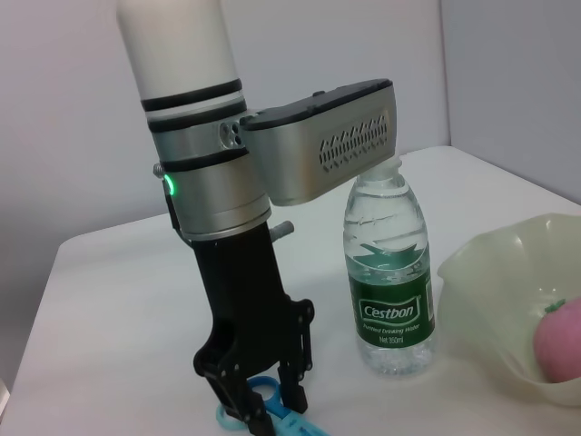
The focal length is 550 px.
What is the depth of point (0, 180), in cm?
74.6
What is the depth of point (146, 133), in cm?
77.2
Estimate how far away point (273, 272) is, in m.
0.329
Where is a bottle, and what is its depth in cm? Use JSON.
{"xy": [386, 245], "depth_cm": 36.7}
